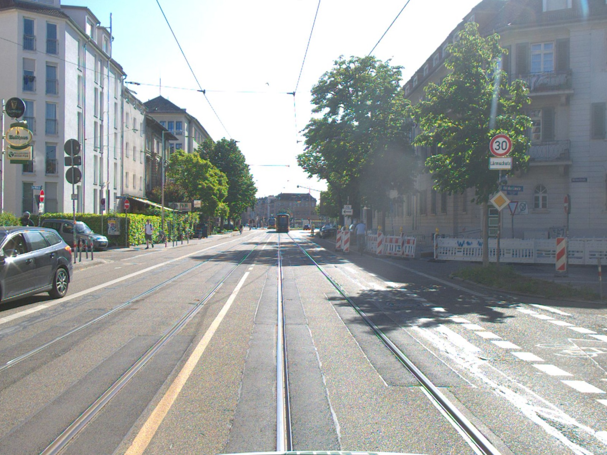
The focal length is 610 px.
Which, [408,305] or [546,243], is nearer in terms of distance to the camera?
[408,305]

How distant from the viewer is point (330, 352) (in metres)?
7.48

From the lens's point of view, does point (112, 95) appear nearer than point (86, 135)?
No

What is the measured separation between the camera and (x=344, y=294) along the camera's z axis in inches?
545

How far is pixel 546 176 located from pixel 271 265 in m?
16.2

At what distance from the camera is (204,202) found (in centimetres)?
7507

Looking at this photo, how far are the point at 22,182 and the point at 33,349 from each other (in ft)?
125

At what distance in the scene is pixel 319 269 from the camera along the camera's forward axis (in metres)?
21.0

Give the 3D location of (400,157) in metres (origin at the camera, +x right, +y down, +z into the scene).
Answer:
(5.84, -4.05, 36.96)

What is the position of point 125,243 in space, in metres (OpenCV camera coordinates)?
(-11.37, 1.01, 39.02)

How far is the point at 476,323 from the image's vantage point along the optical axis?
9.66 metres

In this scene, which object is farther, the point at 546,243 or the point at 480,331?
the point at 546,243

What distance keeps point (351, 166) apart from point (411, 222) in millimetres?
10128

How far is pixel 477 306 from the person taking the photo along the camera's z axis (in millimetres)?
11996

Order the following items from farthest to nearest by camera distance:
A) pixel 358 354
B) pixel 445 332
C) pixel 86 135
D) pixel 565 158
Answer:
pixel 86 135, pixel 565 158, pixel 445 332, pixel 358 354

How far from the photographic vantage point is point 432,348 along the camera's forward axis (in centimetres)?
784

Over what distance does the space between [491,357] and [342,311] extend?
4.08 m

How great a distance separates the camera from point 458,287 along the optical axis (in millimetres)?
15666

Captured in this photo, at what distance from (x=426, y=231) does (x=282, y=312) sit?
33.1 metres

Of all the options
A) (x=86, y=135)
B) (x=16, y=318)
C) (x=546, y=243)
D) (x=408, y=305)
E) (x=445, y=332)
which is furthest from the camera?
(x=86, y=135)

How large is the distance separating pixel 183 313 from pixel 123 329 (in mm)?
1781

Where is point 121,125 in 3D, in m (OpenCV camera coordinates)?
(-17.73, -9.48, 59.47)

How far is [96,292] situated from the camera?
14266mm
